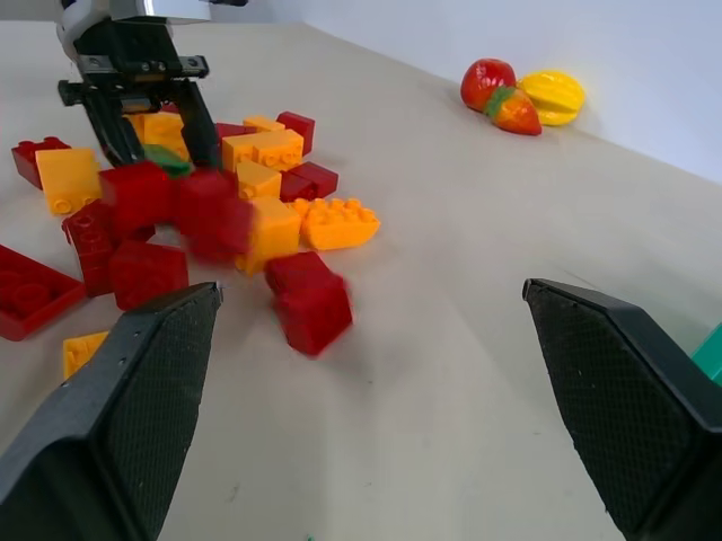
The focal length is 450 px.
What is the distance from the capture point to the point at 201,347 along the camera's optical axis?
0.09 m

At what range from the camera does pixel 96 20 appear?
24.3cm

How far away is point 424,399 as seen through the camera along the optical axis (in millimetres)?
211

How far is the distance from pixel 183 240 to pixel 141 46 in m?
0.12

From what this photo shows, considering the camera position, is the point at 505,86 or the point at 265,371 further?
the point at 505,86

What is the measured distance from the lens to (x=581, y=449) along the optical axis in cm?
7.9

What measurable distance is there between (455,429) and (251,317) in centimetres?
11.6

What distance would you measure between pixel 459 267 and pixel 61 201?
0.827 feet

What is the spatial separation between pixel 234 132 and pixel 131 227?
12.5cm

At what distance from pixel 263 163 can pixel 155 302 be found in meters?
0.26

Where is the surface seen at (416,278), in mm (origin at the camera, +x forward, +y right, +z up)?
(286, 40, -7)

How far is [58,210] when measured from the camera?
0.27 meters

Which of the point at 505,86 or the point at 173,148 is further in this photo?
the point at 505,86

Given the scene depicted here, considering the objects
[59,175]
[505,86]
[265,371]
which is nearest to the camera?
[265,371]

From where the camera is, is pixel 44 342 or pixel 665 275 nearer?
pixel 44 342

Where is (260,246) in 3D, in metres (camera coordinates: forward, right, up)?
(0.251, -0.053, 0.012)

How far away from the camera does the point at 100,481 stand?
57 millimetres

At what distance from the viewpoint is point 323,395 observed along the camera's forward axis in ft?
0.67

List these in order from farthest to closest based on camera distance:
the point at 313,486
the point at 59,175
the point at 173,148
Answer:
the point at 173,148 → the point at 59,175 → the point at 313,486

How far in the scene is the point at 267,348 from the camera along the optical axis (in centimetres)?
22.1

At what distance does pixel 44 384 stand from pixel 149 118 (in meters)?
0.19

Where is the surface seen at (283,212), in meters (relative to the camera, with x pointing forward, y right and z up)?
(0.262, -0.041, 0.033)

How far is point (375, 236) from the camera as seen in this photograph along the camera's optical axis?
12.55 inches
